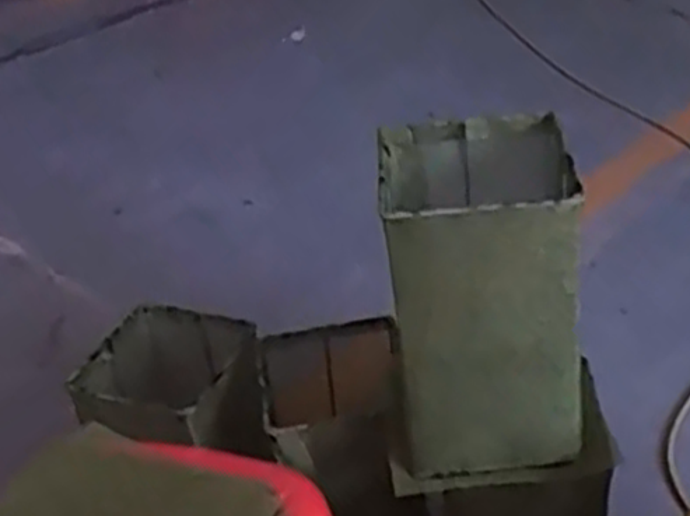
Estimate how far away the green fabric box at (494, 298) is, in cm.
79.8
